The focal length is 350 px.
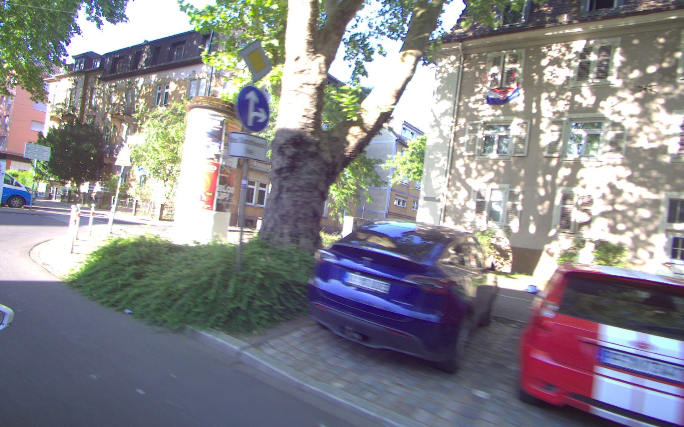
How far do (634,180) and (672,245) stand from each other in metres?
2.54

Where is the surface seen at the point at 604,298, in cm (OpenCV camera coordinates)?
(226, 62, 304)

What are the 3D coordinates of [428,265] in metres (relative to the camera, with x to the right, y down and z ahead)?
(0.85, 0.41, 3.54)

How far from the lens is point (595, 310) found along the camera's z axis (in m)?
3.02

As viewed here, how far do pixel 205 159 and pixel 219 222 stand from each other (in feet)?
5.36

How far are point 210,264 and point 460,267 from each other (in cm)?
332

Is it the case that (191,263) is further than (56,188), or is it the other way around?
(56,188)

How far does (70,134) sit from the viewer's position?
30.3 meters

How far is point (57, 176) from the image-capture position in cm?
2927

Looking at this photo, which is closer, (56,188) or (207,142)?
(207,142)

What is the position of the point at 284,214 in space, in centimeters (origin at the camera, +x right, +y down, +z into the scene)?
(-106, -15, 629)

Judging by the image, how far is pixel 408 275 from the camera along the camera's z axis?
3.53 metres

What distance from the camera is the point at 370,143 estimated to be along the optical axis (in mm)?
7430

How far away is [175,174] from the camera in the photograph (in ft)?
74.8

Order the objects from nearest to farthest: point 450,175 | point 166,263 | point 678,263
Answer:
point 166,263, point 678,263, point 450,175

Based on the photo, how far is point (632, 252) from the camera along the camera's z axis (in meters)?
13.0

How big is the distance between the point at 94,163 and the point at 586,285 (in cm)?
3649

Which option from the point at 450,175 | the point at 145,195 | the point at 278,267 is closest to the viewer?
the point at 278,267

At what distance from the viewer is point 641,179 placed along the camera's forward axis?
13.0 m

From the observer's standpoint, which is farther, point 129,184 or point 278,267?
point 129,184

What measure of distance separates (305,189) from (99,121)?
3772 centimetres

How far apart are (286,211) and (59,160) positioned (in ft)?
104

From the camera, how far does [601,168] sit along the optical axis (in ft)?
44.9
